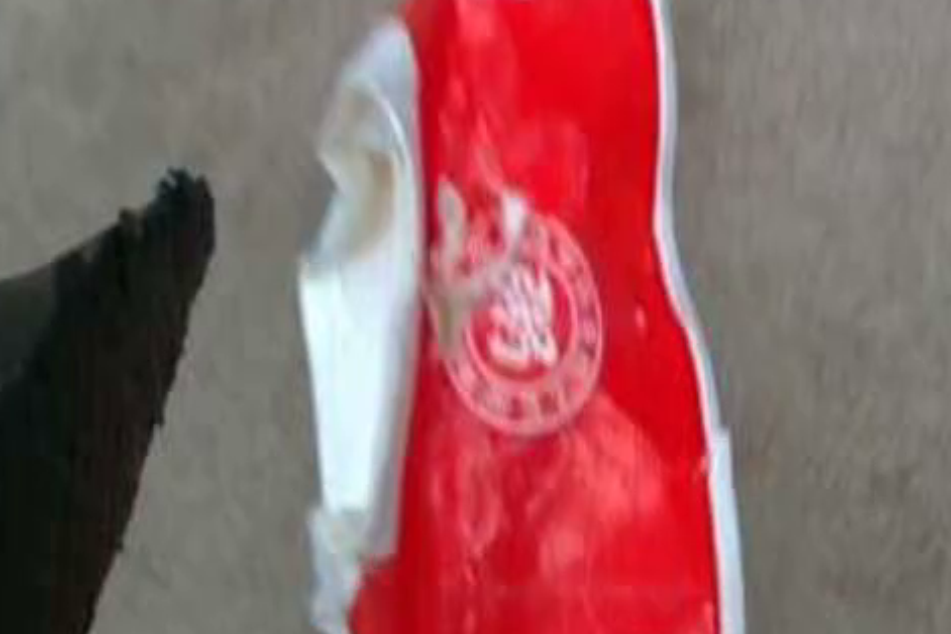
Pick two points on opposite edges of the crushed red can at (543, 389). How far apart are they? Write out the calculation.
Real span ≈ 9.8 cm
Opposite edges: (313, 398), (713, 383)
Span in the image = √((713 − 313)² + (398 − 383)²) = 400 px
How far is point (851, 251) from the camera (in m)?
0.265
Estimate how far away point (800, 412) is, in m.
0.253
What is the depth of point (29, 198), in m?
0.265
